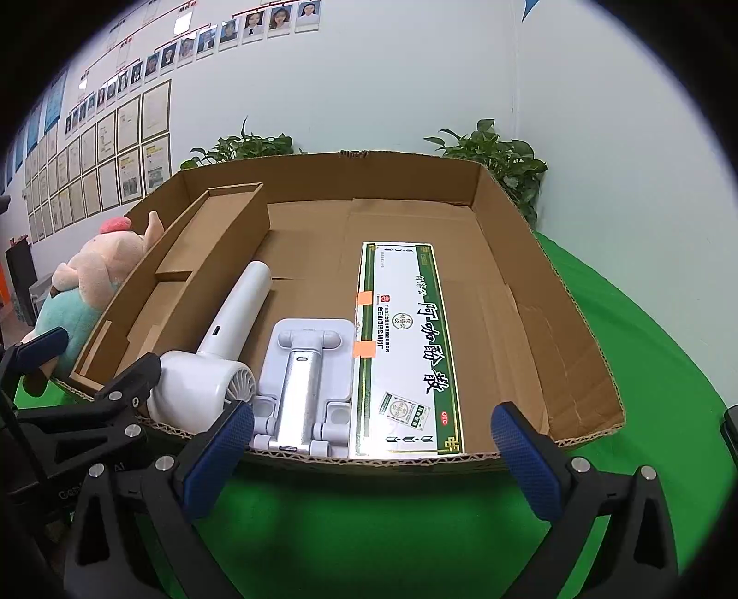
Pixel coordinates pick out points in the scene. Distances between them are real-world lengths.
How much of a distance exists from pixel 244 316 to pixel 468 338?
0.565 ft

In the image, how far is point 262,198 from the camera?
11.06 inches

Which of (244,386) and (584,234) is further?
(584,234)

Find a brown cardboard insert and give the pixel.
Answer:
(184,281)

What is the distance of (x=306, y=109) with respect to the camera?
90.3 cm

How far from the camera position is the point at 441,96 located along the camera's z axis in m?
0.827

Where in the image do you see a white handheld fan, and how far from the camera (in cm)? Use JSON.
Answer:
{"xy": [221, 349], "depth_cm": 16.6}

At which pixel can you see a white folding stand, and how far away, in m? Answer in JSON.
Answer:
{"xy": [304, 368], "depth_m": 0.176}

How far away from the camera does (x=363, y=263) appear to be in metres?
0.220

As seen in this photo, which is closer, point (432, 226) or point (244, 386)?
point (244, 386)

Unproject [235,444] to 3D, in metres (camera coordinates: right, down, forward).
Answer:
(-0.048, 0.044, 0.088)

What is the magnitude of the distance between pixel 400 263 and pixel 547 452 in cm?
17.5

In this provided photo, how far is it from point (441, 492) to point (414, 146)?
1.145 meters

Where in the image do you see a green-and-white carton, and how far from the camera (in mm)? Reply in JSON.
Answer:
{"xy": [406, 341], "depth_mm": 173}

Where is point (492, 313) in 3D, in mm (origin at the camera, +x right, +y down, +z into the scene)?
(107, -7, 235)

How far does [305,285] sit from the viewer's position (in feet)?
0.851

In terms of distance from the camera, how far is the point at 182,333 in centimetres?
16.7

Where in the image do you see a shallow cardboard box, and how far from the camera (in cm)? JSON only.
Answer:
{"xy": [576, 322], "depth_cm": 15.3}

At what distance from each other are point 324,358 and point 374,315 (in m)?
0.044

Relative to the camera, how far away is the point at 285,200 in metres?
0.369

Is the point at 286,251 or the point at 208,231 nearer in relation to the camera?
the point at 208,231

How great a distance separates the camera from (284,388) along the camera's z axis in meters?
0.167
